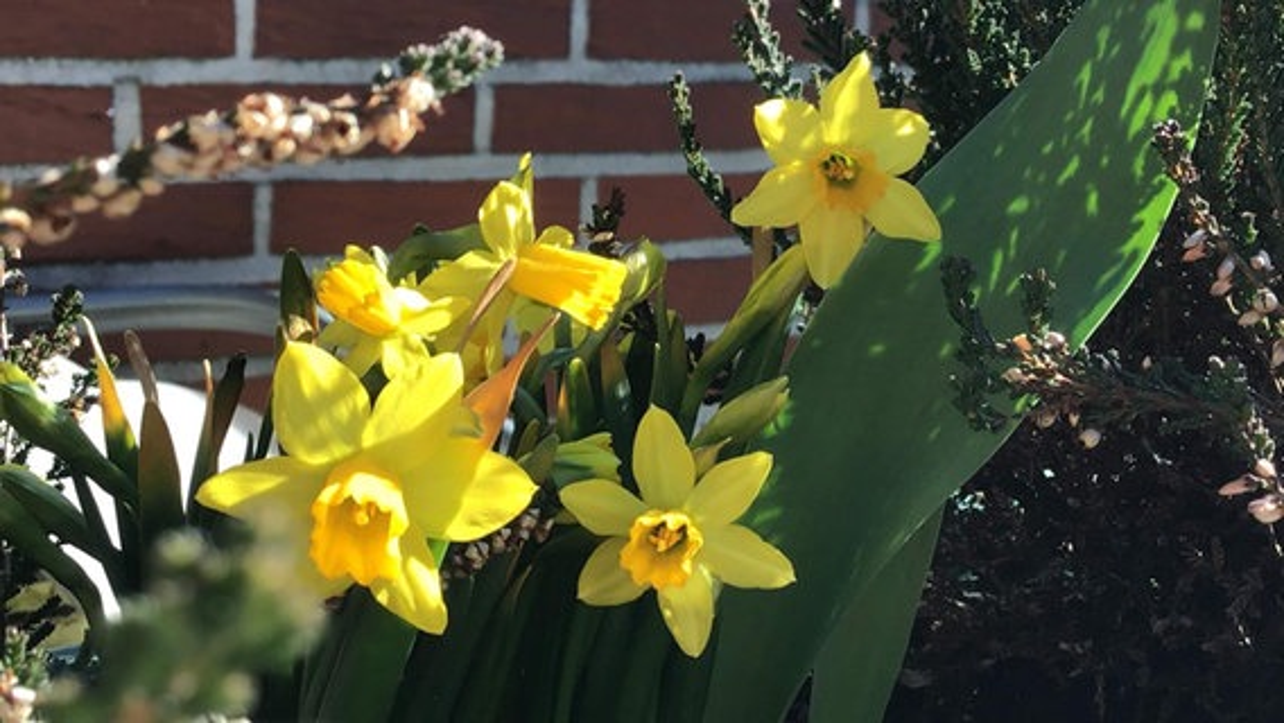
What is the Euclidean distance between the yellow daffodil at pixel [374, 477] and the flower bud at pixel [744, 414]? Tell me briefly.
It comes to 10 centimeters.
Ignore everything else; how wide is the flower bud at pixel [744, 414]? Tell me briefly.
Around 1 centimeter, I'd say.
Which one is more in the foreground, the flower bud at pixel [744, 414] or the yellow daffodil at pixel [374, 477]? Tell me briefly.
It looks like the yellow daffodil is nearer.
